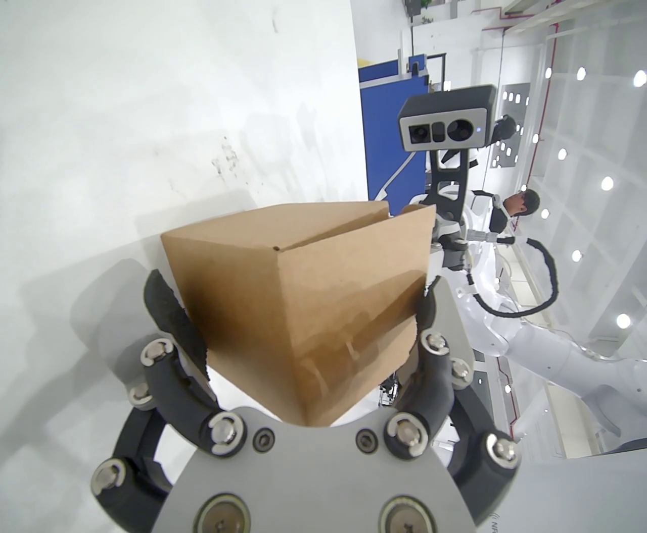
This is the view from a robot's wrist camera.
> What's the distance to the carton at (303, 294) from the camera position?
Around 7.7 cm.
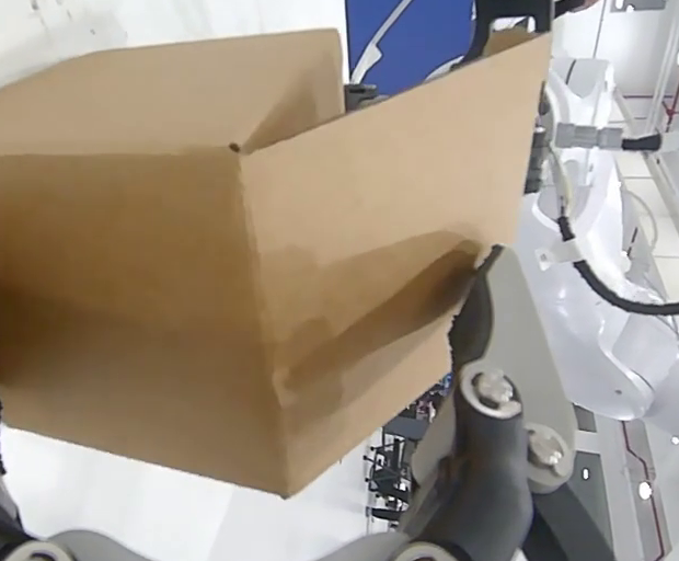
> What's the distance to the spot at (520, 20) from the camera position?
Around 25.4 cm.
